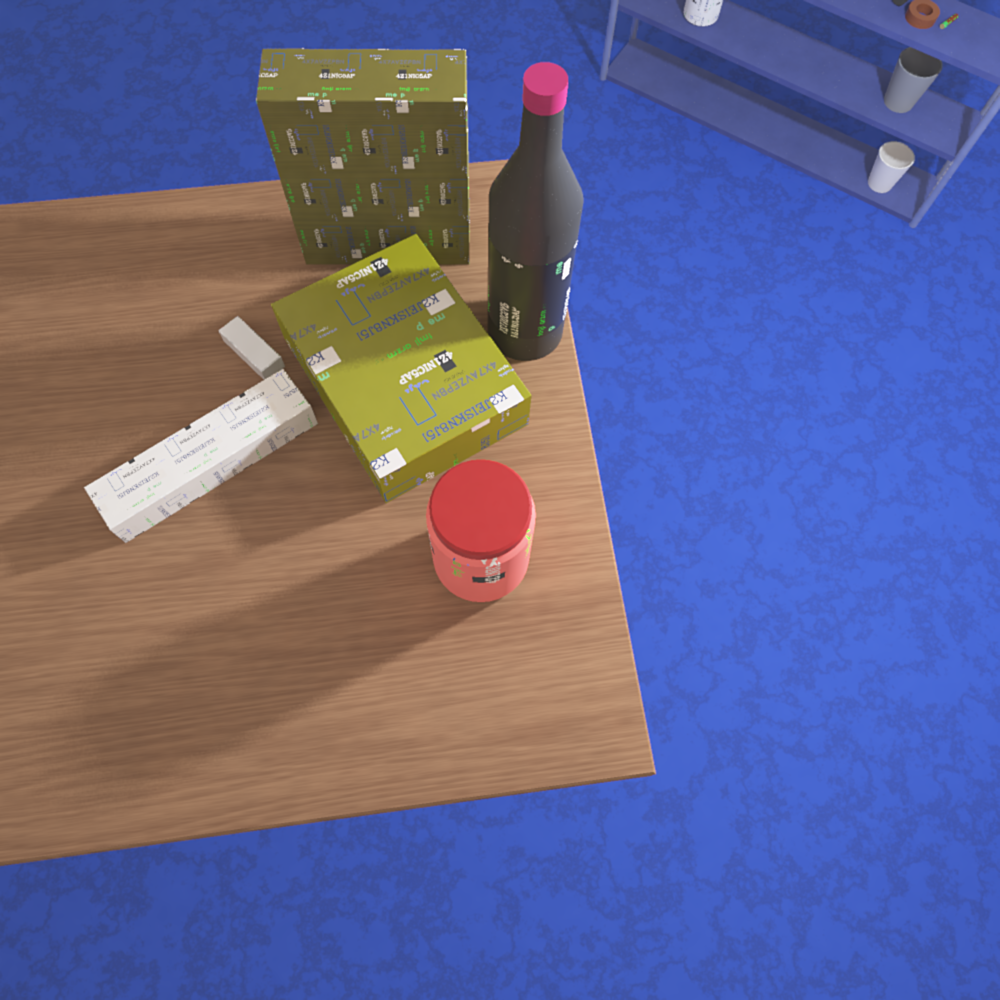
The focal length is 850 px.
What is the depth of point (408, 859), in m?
1.45
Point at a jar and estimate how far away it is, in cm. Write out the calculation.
Pixel: (480, 529)
Edge pixels: (428, 530), (533, 530)
Apparent size = 533 - 428 = 105 px
Actual size ~ 8.0 cm
Depth = focal length * actual size / apparent size = 850 * 8.0 / 105 = 64.8 cm
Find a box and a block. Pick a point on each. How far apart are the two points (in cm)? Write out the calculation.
Box: pixel (403, 366), depth ~ 76.6 cm
Block: pixel (251, 348), depth ~ 81.5 cm
Difference across the image ~ 15.3 cm
Depth difference = 81.5 - 76.6 = 4.9 cm
Distance = sqrt(difference across the image**2 + depth difference**2) = sqrt(15.3**2 + 4.9**2) = 16.1 cm
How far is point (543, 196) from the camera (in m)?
0.64
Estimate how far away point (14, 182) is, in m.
1.97
